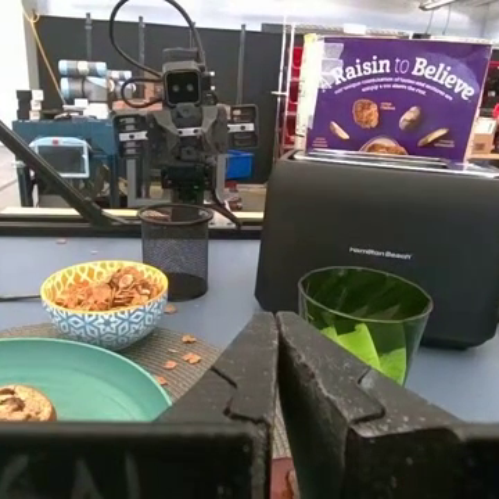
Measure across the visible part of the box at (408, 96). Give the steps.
Physical size ~ 20.6 cm
Endpoints: (299, 89), (479, 102)
Size in the image = sqrt((479 - 299)**2 + (102 - 89)**2) = 180 px
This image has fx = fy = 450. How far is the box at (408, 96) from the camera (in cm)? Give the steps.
Distance from the camera = focal length * physical size / size in the image = 450 * 20.6 / 180 = 51.5 cm
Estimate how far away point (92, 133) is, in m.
2.649
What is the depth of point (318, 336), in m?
0.088
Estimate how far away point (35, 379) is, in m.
0.346
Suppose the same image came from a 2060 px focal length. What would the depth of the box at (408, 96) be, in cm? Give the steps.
Distance from the camera = focal length * physical size / size in the image = 2060 * 20.6 / 180 = 235.8 cm
